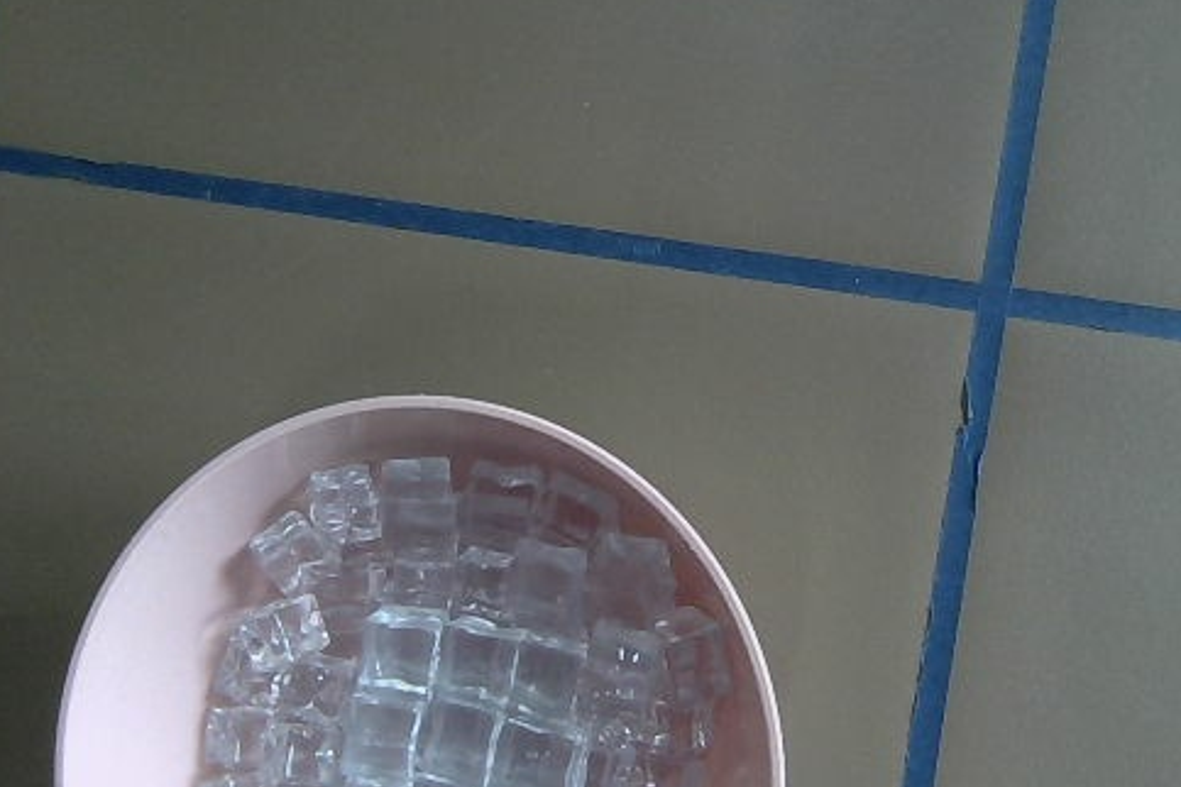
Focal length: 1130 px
The true width of the ice located at (292, 548) is 2.1 cm.
